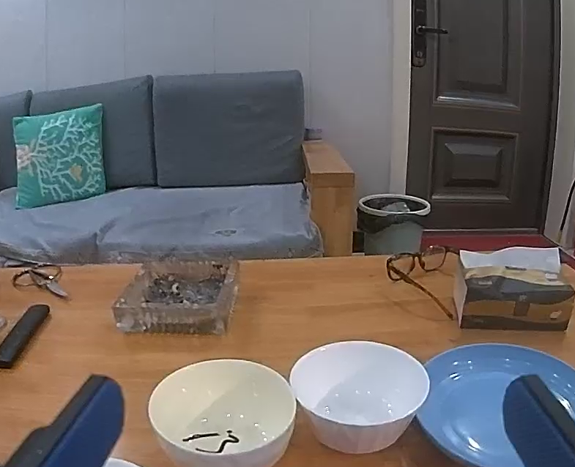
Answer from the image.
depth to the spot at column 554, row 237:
2.12 m
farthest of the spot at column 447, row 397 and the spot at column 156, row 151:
the spot at column 156, row 151
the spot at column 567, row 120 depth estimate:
1.95 m
